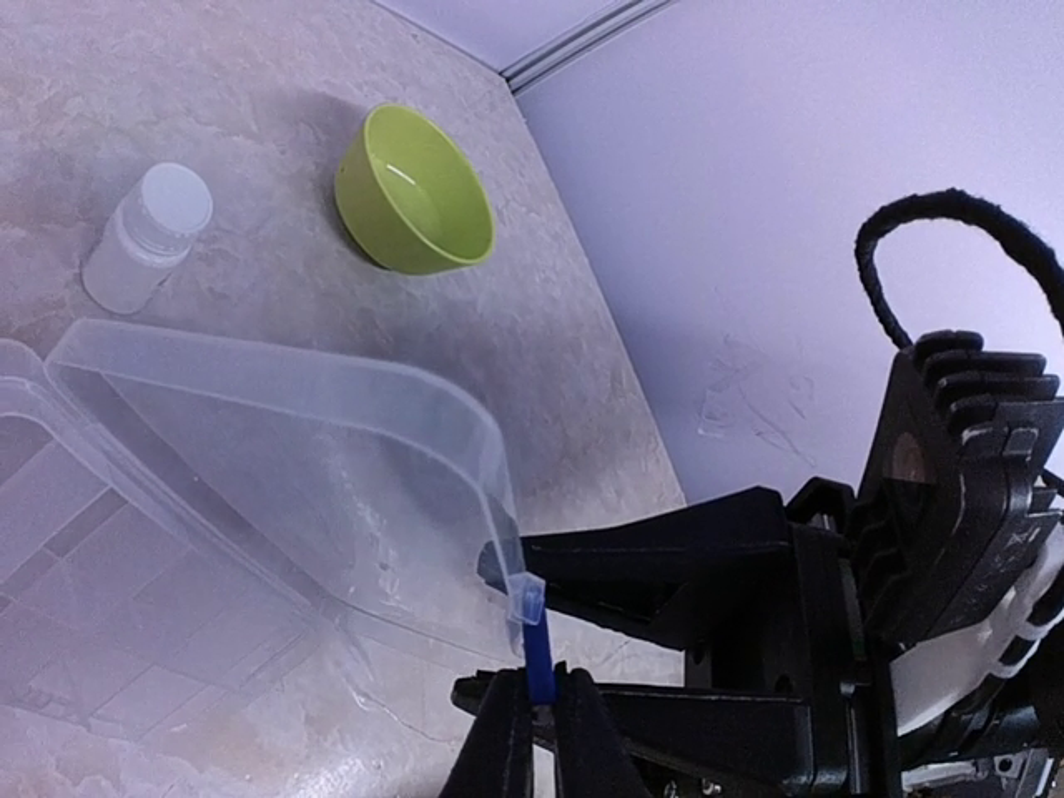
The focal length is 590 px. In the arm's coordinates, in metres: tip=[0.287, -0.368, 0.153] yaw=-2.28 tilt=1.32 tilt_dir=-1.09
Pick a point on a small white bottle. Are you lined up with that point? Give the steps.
Small white bottle: at (153, 228)
Where the gripper would land, going straight down: (195, 704)
Error right in the picture ≈ -0.085 m
Error up in the picture ≈ 0.123 m
Picture right, in the arm's axes = (cos(yaw), sin(yaw)) = (cos(-2.28), sin(-2.28)) = (-0.651, -0.759)
Picture up, in the arm's axes = (-sin(yaw), cos(yaw)) = (0.759, -0.651)
Move = error right × picture right + error up × picture up = -0.085 × (-0.651, -0.759) + 0.123 × (0.759, -0.651) = (0.149, -0.016) m
Target = tip + move = (0.287, -0.368) + (0.149, -0.016) = (0.436, -0.384) m
Distance to move = √(0.149² + (-0.016)²) = 0.150 m
Lined up (within 0.02 m)? 0.150 ≥ 0.02, so no
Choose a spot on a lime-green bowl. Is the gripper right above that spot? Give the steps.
Lime-green bowl: at (449, 223)
Where the gripper would land, going straight down: (195, 704)
Error right in the picture ≈ 0.065 m
Error up in the picture ≈ 0.305 m
Picture right, in the arm's axes = (cos(yaw), sin(yaw)) = (cos(-2.28), sin(-2.28)) = (-0.651, -0.759)
Picture up, in the arm's axes = (-sin(yaw), cos(yaw)) = (0.759, -0.651)
Move = error right × picture right + error up × picture up = 0.065 × (-0.651, -0.759) + 0.305 × (0.759, -0.651) = (0.189, -0.248) m
Target = tip + move = (0.287, -0.368) + (0.189, -0.248) = (0.476, -0.616) m
Distance to move = √(0.189² + (-0.248)²) = 0.312 m
Lined up (within 0.02 m)? 0.312 ≥ 0.02, so no
